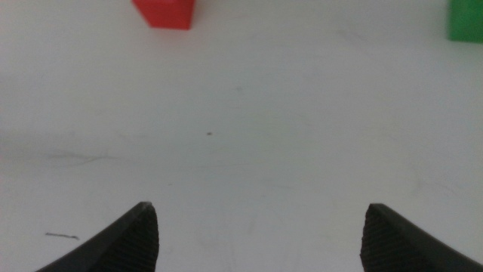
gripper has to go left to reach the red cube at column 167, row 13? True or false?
true

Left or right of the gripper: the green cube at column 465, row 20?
right

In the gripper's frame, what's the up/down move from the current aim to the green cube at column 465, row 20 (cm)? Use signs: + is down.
-6.5

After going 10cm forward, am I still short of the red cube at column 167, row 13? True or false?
true

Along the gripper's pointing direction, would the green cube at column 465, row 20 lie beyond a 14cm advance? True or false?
true

